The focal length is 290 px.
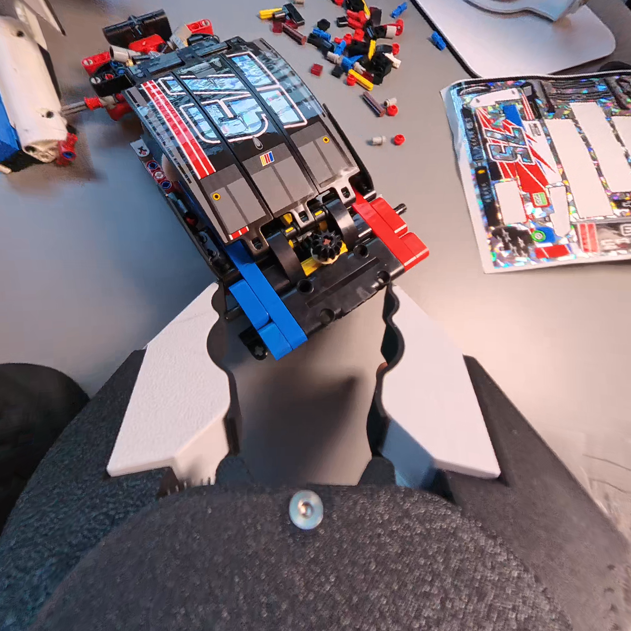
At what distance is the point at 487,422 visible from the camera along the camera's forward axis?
0.070 meters

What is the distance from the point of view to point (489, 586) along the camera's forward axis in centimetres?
4.3

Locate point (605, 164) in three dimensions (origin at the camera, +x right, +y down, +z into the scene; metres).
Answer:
(0.204, -0.107, 0.205)

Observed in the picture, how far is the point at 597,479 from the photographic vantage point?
16.4cm

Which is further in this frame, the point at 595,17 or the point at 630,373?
the point at 595,17

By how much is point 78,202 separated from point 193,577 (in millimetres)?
217

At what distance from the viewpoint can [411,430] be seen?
68mm

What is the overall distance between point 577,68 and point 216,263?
1.218 feet

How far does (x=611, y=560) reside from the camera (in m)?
0.137

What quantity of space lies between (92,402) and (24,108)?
0.212 m

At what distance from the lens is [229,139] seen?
0.118m

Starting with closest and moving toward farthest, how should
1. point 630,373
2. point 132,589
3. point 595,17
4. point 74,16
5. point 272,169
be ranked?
1. point 132,589
2. point 272,169
3. point 630,373
4. point 74,16
5. point 595,17

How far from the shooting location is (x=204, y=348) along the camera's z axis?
0.293ft

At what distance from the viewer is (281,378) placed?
0.162m

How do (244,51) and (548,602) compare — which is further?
(244,51)

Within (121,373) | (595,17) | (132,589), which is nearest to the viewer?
(132,589)

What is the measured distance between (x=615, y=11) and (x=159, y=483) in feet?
1.726

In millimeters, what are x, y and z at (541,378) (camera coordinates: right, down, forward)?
(137, 37, 179)

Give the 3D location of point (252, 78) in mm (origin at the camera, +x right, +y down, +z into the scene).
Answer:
(-29, -109, 128)

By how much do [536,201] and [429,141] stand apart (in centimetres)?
8.7

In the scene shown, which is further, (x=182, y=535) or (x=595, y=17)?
(x=595, y=17)

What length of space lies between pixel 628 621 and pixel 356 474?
5.04 inches

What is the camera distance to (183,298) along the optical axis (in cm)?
16.7
